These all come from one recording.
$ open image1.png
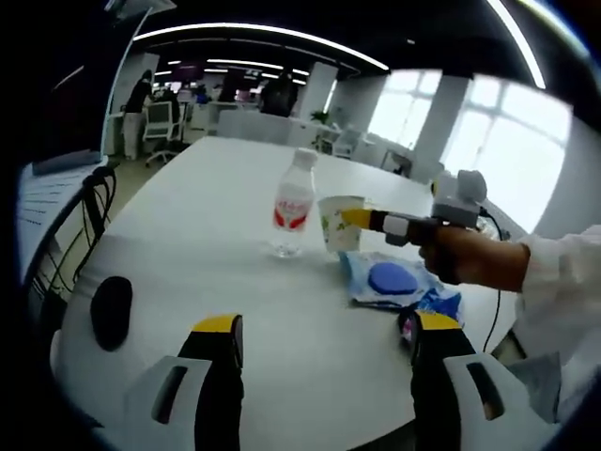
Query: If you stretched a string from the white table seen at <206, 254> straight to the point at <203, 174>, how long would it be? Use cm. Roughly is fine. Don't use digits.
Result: Thirty-four centimetres.
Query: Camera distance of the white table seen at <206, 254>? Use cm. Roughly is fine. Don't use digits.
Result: Twenty-eight centimetres.
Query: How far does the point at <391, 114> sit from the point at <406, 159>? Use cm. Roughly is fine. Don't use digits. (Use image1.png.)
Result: One hundred forty-seven centimetres.
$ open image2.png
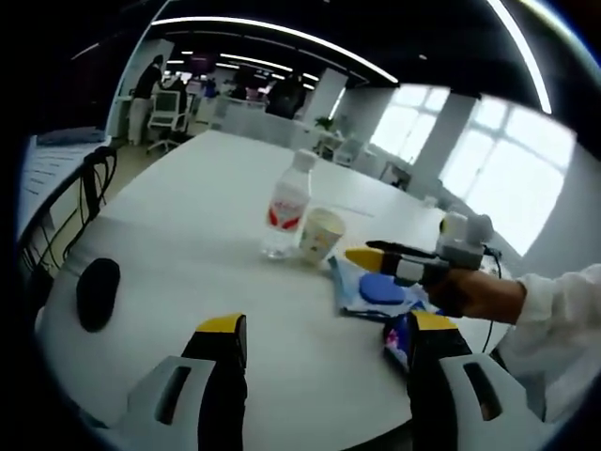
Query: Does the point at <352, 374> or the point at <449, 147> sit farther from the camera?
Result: The point at <449, 147>.
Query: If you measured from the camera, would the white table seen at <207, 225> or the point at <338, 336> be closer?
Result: The point at <338, 336>.
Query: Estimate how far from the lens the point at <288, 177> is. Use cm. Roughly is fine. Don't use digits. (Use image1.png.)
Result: Twenty-six centimetres.
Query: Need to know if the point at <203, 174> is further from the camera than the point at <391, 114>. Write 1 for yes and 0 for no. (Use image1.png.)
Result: 0
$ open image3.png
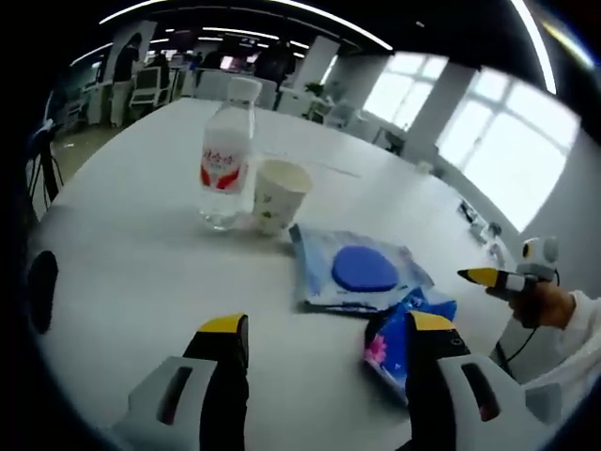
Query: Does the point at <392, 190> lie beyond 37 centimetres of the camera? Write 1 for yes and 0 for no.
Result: 1
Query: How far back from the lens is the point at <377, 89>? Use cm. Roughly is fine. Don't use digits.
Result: Three hundred forty centimetres.
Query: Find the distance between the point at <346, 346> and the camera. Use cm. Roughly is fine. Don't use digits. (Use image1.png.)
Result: Twenty-three centimetres.
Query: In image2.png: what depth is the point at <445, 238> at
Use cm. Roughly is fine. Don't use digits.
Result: Twenty-two centimetres.
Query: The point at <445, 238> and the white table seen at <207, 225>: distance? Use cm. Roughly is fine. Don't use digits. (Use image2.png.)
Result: Thirty-eight centimetres.
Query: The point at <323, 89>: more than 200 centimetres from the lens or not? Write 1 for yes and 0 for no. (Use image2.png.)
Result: 1
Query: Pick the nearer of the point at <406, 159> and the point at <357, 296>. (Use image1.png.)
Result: The point at <357, 296>.
